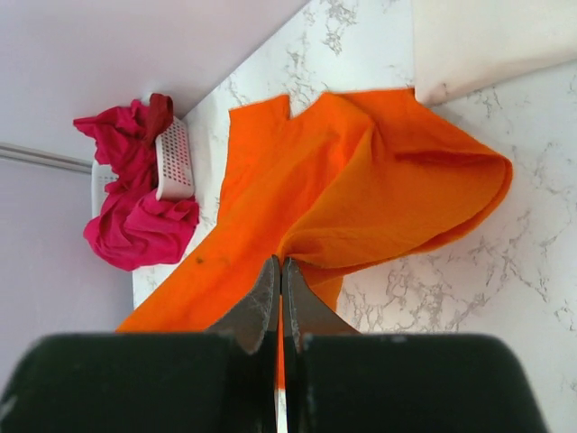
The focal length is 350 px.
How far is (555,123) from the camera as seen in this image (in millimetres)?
354

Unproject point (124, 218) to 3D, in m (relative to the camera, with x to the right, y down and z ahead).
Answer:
(-0.351, 0.003, 0.761)

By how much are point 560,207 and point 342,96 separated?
1.042 ft

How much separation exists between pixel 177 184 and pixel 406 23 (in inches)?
19.60

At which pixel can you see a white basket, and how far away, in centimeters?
(174, 161), 73.0 centimeters

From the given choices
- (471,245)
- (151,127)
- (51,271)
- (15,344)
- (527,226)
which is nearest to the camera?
(527,226)

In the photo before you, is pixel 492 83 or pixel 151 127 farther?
pixel 151 127

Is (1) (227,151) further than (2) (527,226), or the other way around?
(1) (227,151)

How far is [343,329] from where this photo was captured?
76 mm

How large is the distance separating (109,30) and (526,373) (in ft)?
2.53

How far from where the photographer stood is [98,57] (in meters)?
0.66

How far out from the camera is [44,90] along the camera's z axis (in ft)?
2.33

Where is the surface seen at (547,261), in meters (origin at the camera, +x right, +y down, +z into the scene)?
(0.258, 0.043, 0.345)

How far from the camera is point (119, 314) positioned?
931 millimetres

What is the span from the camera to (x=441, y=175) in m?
0.39

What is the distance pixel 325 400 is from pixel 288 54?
67.6 centimetres

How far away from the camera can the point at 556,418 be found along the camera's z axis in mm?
326

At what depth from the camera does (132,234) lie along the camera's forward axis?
2.523ft
